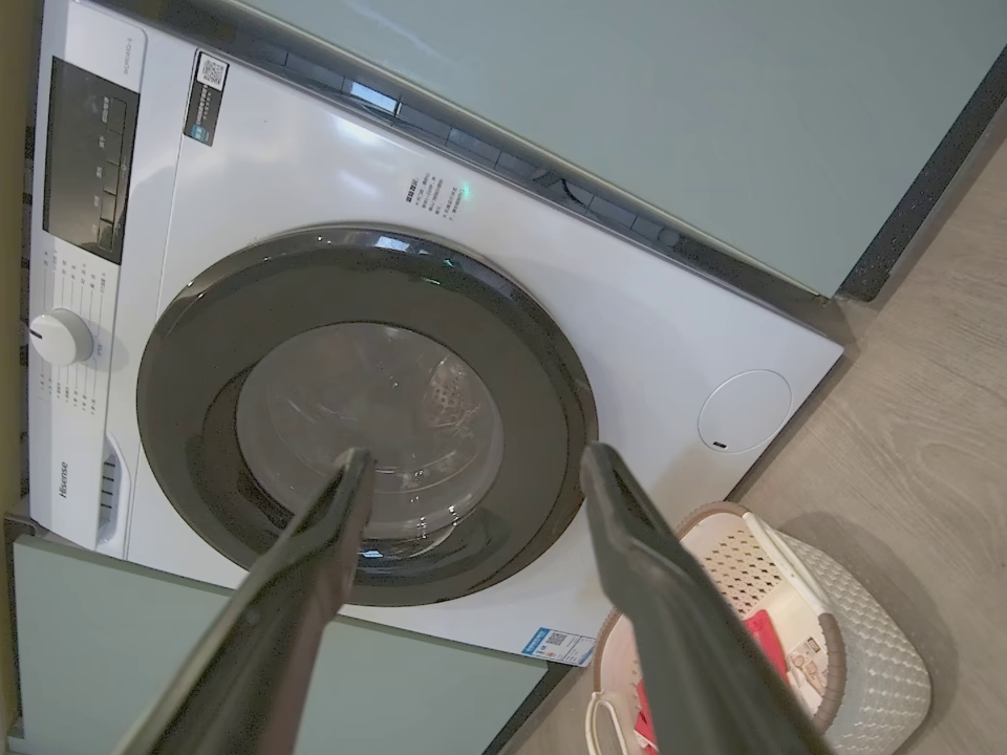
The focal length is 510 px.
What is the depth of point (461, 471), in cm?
63.0
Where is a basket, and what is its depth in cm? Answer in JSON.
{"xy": [858, 680], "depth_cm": 34.4}
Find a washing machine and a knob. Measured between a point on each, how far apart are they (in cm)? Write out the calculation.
Washing machine: at (313, 295), depth ≈ 46.8 cm
Knob: at (61, 337), depth ≈ 49.3 cm
Difference across the image ≈ 26.1 cm
Depth difference = 49.3 - 46.8 = 2.5 cm
Total distance = sqrt(difference across the image^2 + depth difference^2) = sqrt(26.1^2 + 2.5^2) = 26.2 cm
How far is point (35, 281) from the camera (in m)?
0.486
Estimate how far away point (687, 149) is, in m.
0.469
